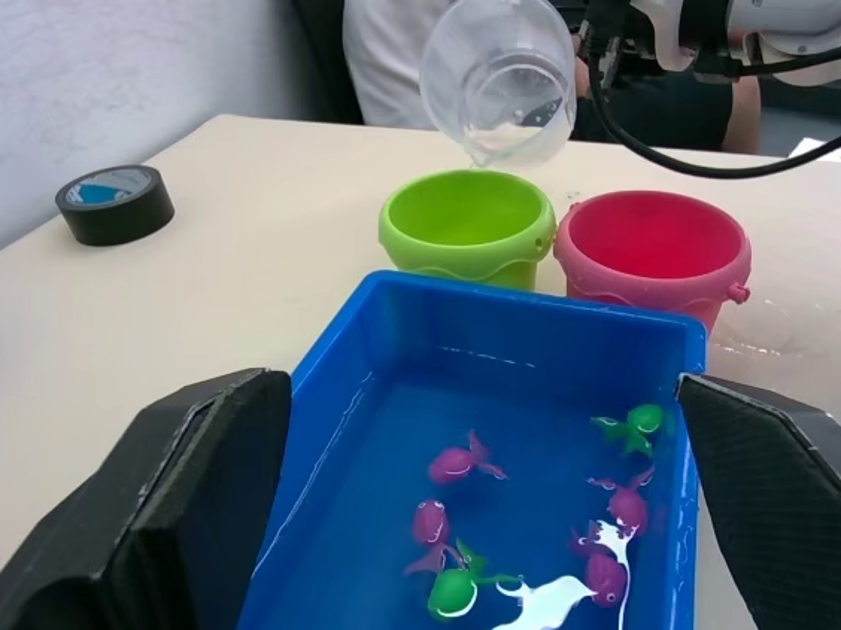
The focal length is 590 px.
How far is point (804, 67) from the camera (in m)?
0.305
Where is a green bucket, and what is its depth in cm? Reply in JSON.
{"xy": [470, 227], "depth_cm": 45.6}
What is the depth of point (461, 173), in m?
0.442
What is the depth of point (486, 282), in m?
0.370
